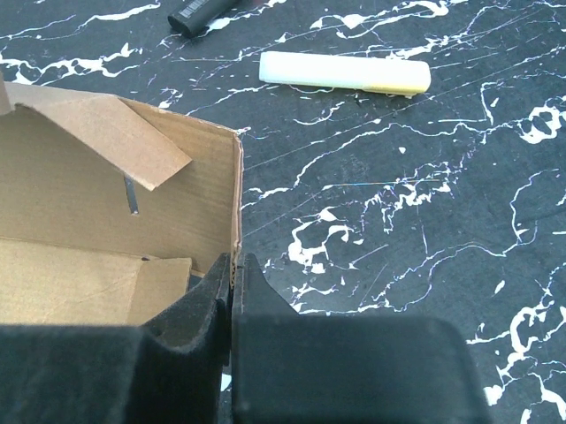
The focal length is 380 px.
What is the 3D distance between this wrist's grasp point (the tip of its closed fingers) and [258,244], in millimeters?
75

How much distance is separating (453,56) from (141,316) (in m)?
0.292

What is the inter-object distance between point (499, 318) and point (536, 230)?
6.7 centimetres

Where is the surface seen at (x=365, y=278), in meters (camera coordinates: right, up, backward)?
(0.047, -0.038, -0.223)

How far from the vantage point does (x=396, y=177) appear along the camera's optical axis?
0.254m

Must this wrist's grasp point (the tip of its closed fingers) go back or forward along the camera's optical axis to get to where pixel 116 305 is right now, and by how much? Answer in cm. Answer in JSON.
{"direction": "forward", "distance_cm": 3.9}

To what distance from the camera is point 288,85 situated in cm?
27.4

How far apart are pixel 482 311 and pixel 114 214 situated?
206 millimetres

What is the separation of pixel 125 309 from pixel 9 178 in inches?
3.18

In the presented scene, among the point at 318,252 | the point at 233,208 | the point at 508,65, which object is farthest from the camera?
the point at 508,65

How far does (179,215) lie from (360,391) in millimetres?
147

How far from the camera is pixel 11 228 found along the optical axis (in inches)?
7.32

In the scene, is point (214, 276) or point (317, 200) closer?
point (214, 276)

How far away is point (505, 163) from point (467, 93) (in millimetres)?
61

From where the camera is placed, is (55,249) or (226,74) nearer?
(55,249)

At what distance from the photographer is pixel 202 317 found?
3.17 inches

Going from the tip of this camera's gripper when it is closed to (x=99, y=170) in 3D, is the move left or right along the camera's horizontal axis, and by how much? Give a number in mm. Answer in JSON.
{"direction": "left", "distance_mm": 57}

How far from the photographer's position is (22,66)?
25.3cm

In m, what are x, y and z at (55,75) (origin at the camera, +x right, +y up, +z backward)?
(-0.158, 0.095, -0.253)

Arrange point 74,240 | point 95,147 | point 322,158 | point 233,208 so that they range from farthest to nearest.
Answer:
point 322,158 → point 74,240 → point 233,208 → point 95,147

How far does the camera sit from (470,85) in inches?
11.65

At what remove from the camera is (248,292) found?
0.322 ft

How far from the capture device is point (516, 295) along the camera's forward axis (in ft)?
0.759

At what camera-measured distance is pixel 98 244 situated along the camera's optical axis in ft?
0.624

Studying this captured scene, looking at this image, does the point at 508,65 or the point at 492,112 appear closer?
the point at 492,112

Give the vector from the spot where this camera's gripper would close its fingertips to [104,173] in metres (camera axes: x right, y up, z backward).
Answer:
(-0.056, 0.035, -0.007)

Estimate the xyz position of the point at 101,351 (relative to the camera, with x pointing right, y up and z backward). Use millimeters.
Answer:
(-15, -12, -31)
